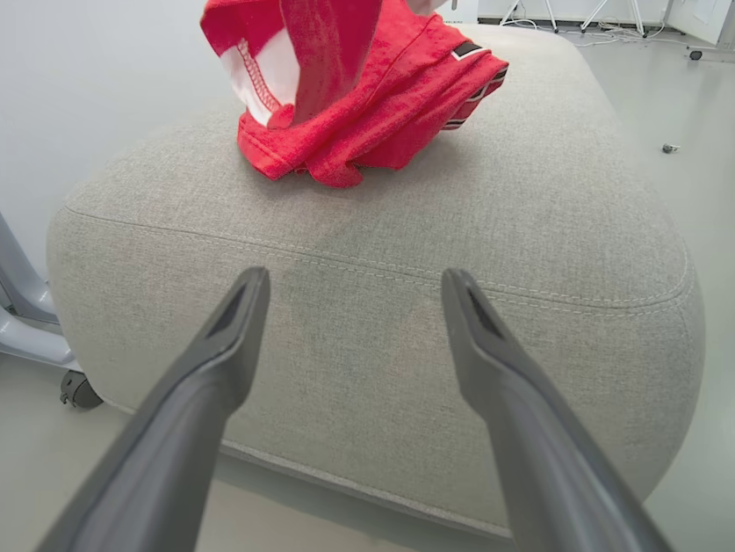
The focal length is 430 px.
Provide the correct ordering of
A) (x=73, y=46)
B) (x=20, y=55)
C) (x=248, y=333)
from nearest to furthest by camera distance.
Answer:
(x=248, y=333), (x=20, y=55), (x=73, y=46)

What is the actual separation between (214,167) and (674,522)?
1.886 ft

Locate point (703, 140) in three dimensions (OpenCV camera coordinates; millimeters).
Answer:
(1019, -412, 1314)

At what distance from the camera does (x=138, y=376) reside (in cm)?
37.8

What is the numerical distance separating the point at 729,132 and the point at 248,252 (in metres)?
1.691

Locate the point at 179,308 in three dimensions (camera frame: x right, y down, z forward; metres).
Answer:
(-0.142, 0.025, 0.319)

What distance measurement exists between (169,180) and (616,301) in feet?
1.097

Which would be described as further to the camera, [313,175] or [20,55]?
[20,55]

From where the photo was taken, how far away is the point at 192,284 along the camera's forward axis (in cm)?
31.1

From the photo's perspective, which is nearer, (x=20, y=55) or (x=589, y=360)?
(x=589, y=360)

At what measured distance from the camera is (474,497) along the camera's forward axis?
332mm

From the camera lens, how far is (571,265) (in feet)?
0.901

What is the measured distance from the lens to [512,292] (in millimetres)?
271

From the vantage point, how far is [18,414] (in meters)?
0.542

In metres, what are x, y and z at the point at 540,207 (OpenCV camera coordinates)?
(0.120, -0.048, 0.303)

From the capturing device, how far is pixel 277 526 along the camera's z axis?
452 mm

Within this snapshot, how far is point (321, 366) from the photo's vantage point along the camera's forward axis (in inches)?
11.86

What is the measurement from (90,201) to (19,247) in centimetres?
35.7

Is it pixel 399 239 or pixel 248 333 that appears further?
pixel 399 239

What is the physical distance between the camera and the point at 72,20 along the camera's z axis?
0.612 m

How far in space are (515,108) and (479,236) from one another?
0.738ft

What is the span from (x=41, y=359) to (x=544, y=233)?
0.620 meters

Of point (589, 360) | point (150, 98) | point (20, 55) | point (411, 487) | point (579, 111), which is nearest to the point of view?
point (589, 360)
